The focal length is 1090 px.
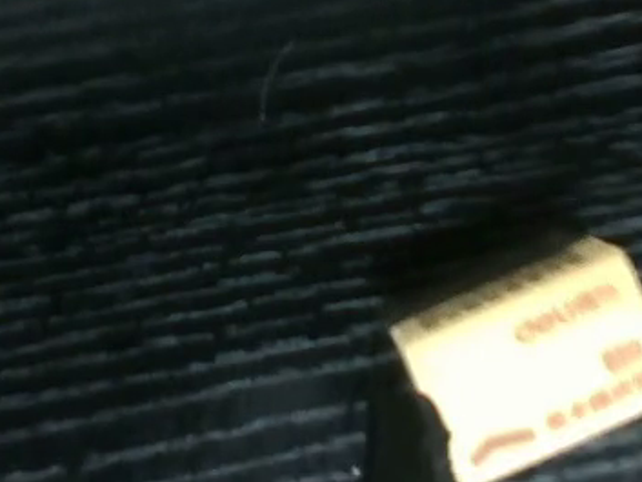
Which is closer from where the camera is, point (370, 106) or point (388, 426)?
point (388, 426)

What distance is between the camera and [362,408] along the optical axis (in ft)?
0.51

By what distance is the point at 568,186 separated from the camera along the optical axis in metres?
0.16

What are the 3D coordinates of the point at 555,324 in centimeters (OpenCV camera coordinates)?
(3.0, 1.1, 14.4)

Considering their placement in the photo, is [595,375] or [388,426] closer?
[388,426]

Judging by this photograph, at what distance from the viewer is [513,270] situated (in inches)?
6.02

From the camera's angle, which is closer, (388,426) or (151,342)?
(388,426)

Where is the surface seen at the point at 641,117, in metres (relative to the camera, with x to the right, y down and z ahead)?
(0.045, -0.017, 0.157)

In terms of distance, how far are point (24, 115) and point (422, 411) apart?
0.244 ft

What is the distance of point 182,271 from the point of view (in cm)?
15.3

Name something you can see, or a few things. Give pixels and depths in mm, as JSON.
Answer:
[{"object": "eraser", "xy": [539, 357], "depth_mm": 144}]

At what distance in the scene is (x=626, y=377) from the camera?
0.15 meters

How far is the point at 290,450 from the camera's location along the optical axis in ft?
0.51

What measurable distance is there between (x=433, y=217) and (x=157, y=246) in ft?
0.13

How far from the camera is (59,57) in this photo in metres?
0.15

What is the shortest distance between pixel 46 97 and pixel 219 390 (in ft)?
0.16

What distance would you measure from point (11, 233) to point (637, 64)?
0.09 m

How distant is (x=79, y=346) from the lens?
0.500 ft
